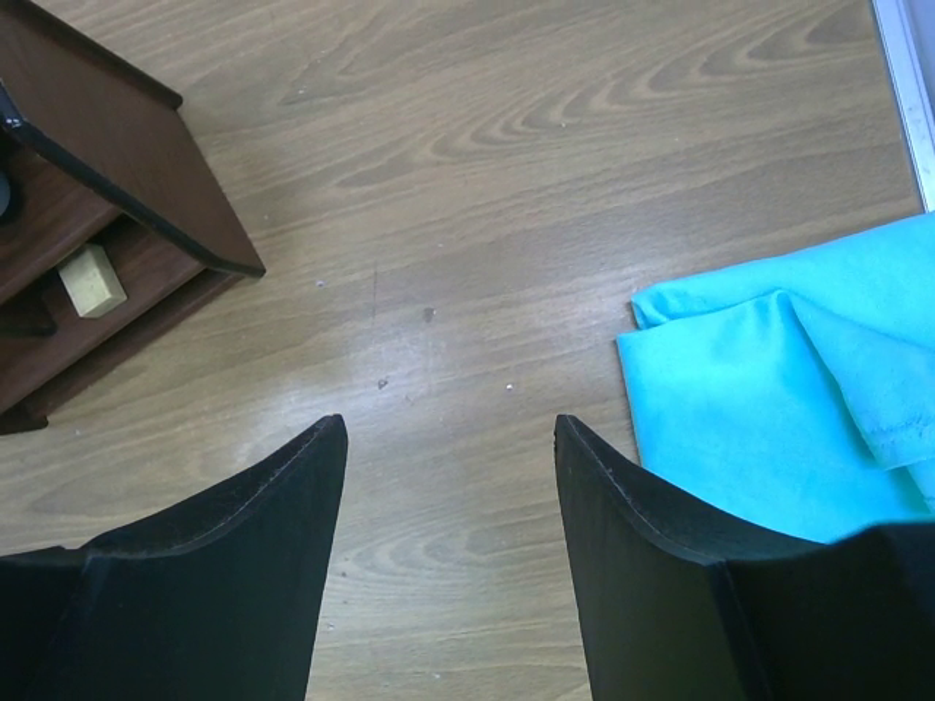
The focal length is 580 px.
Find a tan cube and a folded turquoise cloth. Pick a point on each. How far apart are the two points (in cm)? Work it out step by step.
Tan cube: pixel (94, 279), depth ≈ 28.9 cm
Folded turquoise cloth: pixel (775, 395), depth ≈ 25.3 cm
Offset across the image ≈ 33.2 cm
Depth offset = 28.9 - 25.3 = 3.6 cm
Total distance = √(offset across the image² + depth offset²) = √(33.2² + 3.6²) = 33.4 cm
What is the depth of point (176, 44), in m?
0.351
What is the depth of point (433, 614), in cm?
30.9
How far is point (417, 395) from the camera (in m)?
0.314
